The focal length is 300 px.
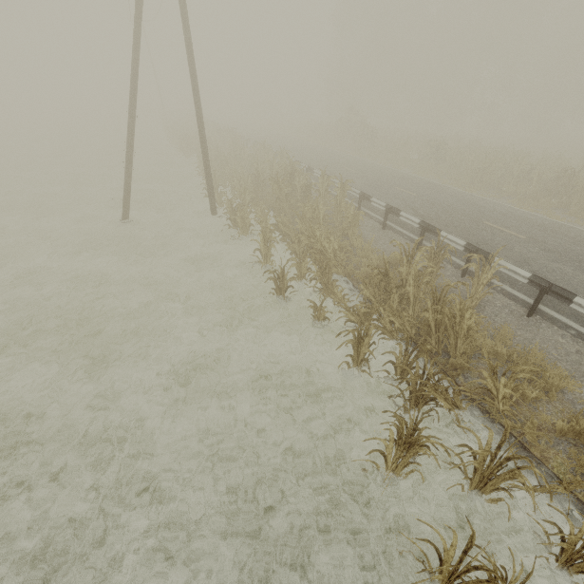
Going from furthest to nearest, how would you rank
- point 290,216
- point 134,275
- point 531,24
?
point 531,24
point 290,216
point 134,275

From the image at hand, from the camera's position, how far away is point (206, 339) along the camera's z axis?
7829 mm

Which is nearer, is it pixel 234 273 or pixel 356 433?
pixel 356 433

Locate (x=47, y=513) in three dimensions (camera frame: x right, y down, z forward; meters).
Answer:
(-3.67, 3.32, 4.55)

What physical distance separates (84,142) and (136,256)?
3343cm

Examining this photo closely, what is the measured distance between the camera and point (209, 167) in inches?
510

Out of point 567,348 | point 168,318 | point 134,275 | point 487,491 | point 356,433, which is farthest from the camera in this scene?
point 134,275

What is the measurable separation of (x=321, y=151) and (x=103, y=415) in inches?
1063

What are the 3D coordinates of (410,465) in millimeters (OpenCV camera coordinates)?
(2055, 3008, 5224)

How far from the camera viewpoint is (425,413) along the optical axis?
5.42m

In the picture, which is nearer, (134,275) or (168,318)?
(168,318)

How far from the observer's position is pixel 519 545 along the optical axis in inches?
169

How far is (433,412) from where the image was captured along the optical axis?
5.99m

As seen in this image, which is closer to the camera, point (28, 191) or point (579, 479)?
point (579, 479)

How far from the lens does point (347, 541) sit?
431 centimetres

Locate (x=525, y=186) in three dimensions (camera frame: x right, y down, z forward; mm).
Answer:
(13036, -5876, 16938)

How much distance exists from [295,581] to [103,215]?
16375mm

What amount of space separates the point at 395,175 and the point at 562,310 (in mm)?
14787

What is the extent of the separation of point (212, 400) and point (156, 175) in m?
20.9

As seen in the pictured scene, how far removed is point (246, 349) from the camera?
24.7ft

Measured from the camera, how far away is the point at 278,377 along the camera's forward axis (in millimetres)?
6814
